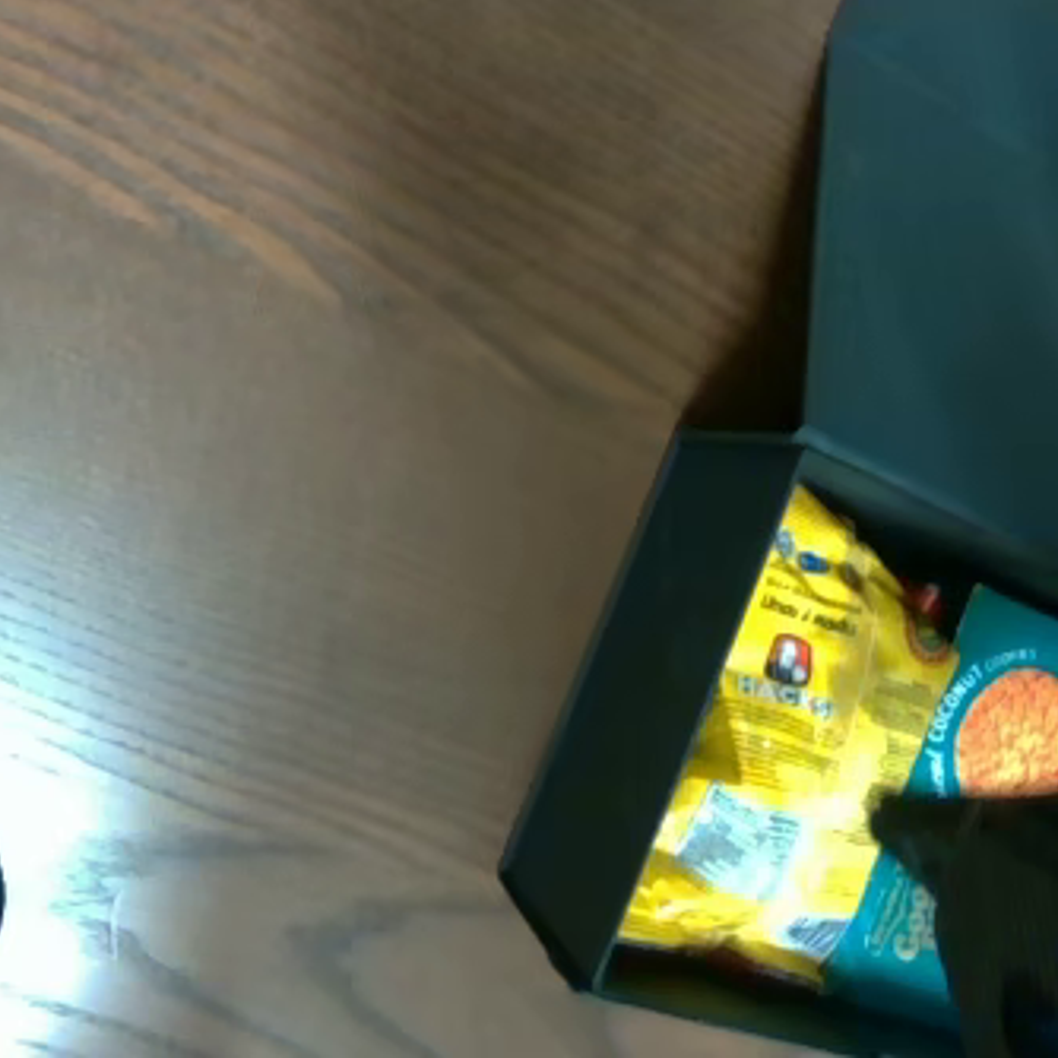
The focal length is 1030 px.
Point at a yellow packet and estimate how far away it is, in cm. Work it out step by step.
Position in the image: (837, 673)
Endpoints: (727, 946), (880, 561)
Size in pixels = √((880 - 727)² + (946 - 561)²) = 414 px
Physical size ≈ 14.7 cm
Depth = focal length × physical size / size in pixels = 1030 × 14.7 / 414 = 36.6 cm
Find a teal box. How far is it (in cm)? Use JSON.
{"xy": [1012, 730], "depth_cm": 38.1}
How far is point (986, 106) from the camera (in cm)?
41.4
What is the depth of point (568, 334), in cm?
37.6
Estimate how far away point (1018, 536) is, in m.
0.349
